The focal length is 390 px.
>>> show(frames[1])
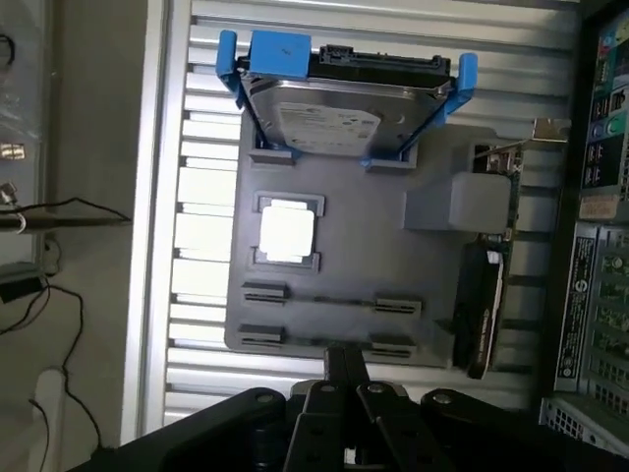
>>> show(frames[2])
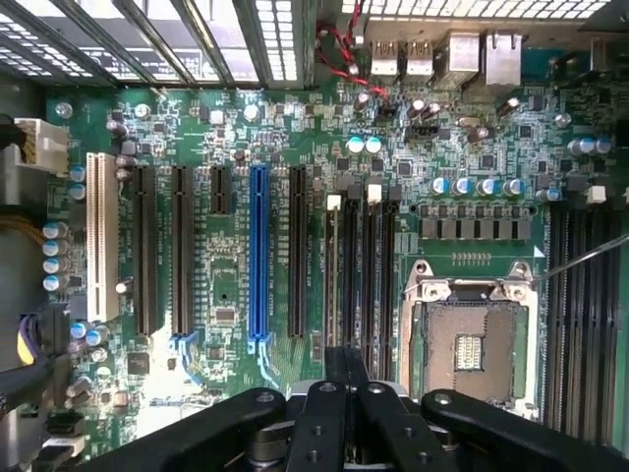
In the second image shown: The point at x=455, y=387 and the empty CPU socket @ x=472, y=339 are 28 millimeters apart.
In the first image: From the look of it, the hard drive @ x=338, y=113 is 211 millimeters from the camera.
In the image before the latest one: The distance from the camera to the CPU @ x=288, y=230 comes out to 312 millimeters.
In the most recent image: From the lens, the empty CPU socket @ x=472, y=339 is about 213 millimeters away.
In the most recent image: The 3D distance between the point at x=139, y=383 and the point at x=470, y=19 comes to 248 millimeters.
